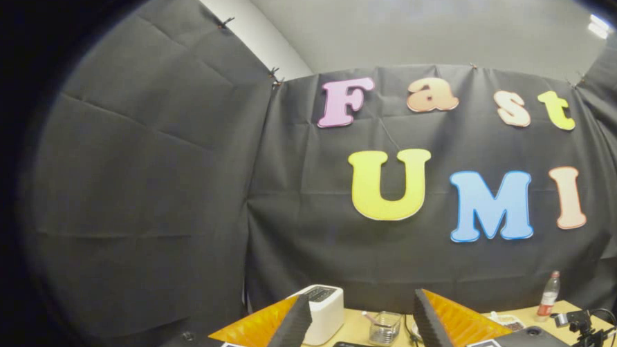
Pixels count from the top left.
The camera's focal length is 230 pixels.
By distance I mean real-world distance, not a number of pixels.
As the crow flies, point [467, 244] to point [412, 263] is 0.245 m.
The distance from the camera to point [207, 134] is 0.935 m.
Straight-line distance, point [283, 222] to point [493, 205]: 0.953 m.
